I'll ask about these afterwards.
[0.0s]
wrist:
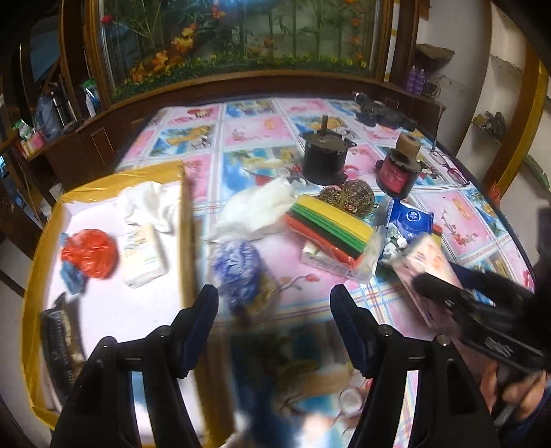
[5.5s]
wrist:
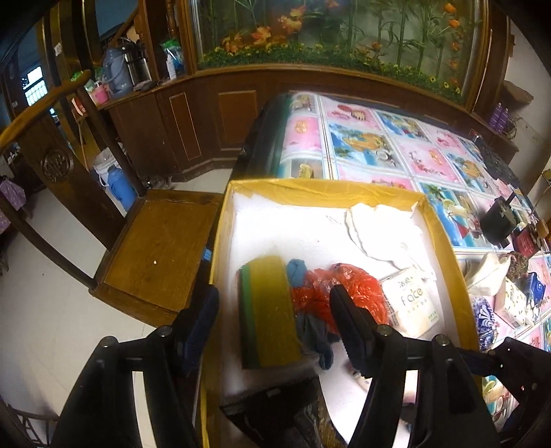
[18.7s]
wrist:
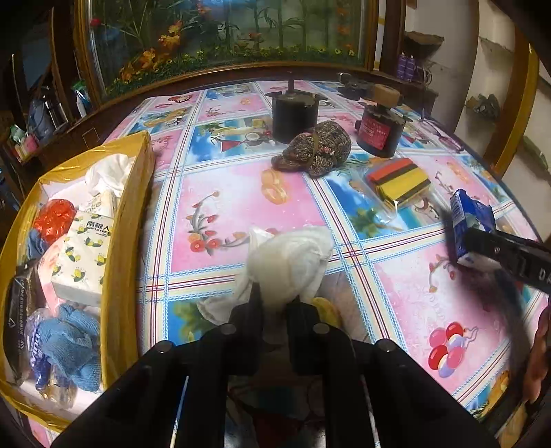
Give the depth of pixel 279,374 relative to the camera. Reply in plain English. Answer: The depth is 10.3cm.
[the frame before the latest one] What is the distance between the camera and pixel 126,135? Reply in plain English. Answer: 106.9cm, roughly.
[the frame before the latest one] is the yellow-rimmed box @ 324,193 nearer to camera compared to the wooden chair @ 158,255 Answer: yes
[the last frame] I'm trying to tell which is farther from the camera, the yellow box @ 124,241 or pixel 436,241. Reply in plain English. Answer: Looks like pixel 436,241.
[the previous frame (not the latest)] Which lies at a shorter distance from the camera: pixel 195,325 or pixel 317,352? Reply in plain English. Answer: Pretty sure it's pixel 195,325.
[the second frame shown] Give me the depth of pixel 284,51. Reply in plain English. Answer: Its depth is about 84.8cm.
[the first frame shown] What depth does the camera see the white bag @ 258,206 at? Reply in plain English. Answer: 19.4cm.
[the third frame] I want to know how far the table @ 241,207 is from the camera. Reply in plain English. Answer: Estimated at 18.6cm.
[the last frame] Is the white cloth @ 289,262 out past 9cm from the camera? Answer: yes
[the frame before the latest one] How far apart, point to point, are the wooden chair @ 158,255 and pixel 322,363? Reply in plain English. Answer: Roughly 53.7cm.
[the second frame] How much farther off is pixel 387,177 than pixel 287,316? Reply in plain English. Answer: The gap is 15.2cm.
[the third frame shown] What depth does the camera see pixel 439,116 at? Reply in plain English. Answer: It's roughly 110.2cm from the lens.
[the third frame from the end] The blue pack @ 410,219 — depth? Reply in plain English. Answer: I'd estimate 19.6cm.
